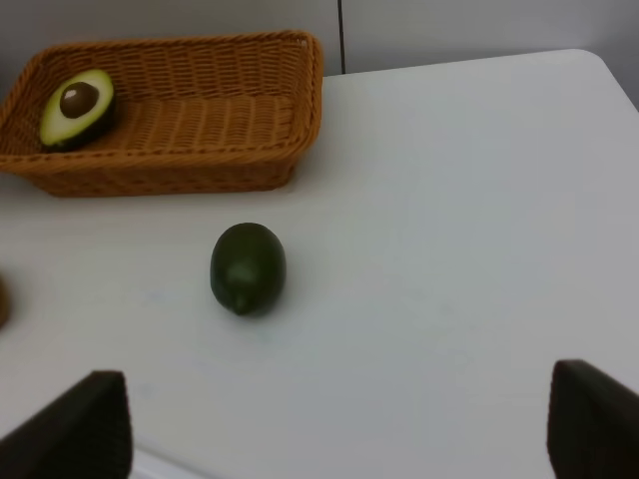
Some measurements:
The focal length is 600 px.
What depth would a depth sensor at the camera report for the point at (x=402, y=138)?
The distance from the camera to the point at (x=402, y=138) comes out to 57.5 cm.

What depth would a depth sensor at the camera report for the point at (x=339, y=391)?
The distance from the camera to the point at (x=339, y=391) comes out to 40.0 cm.

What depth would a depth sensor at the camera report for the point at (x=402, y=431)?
The distance from the camera to the point at (x=402, y=431) comes out to 37.9 cm.

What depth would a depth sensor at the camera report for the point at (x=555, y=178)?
The distance from the camera to the point at (x=555, y=178) comes out to 52.0 cm.

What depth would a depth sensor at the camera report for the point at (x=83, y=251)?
The distance from the camera to the point at (x=83, y=251) comes out to 50.9 cm.

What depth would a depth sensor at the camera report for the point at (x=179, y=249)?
The distance from the camera to the point at (x=179, y=249) comes out to 50.1 cm.

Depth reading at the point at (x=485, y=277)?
The point at (x=485, y=277) lies at roughly 45.3 cm from the camera.

